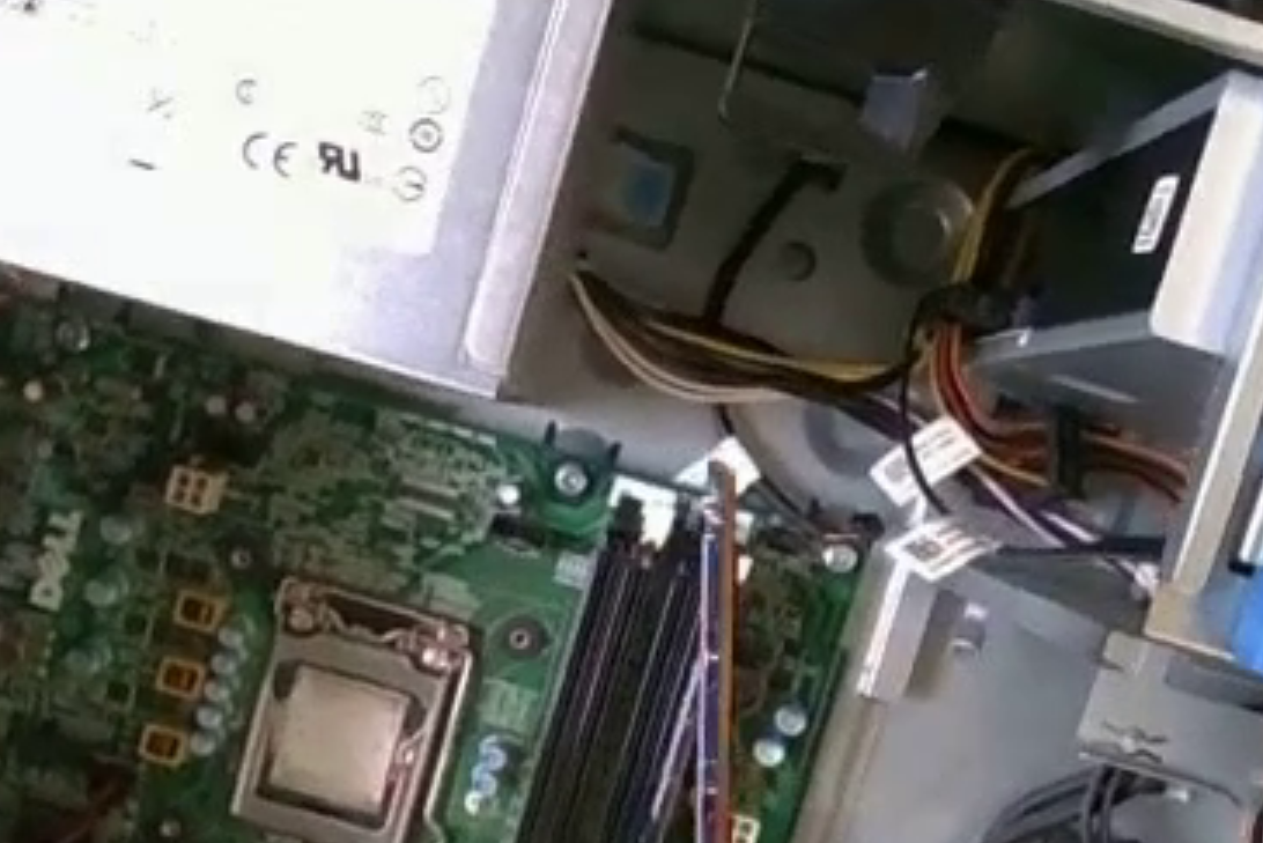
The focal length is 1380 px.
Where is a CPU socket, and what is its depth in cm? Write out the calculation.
Location: (366, 681)
Opposite edges: (263, 698), (443, 749)
Size in pixels = sqrt((443 - 263)**2 + (749 - 698)**2) = 187 px
Physical size ~ 4.8 cm
Depth = focal length * physical size / size in pixels = 1380 * 4.8 / 187 = 35.4 cm
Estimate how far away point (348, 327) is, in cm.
20.8
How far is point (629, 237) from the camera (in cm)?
35.5
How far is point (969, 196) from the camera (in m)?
0.36
